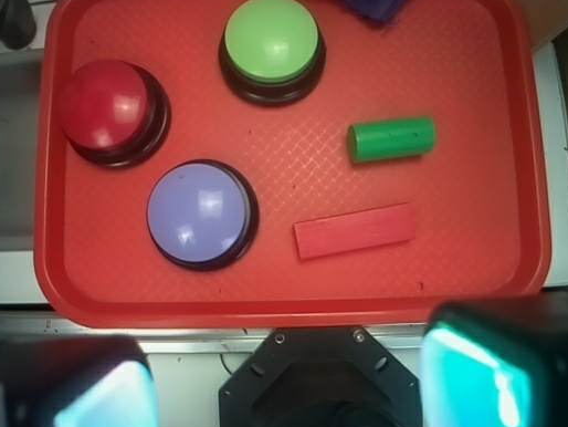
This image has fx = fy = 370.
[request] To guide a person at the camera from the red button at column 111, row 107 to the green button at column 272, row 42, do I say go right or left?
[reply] Right.
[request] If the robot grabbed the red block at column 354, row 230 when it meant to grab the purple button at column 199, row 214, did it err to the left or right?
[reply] Right.
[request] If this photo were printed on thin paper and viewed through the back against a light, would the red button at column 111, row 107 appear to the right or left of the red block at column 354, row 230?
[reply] Right.
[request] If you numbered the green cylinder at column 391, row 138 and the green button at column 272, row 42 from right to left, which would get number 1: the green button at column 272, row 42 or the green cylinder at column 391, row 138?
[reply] The green cylinder.
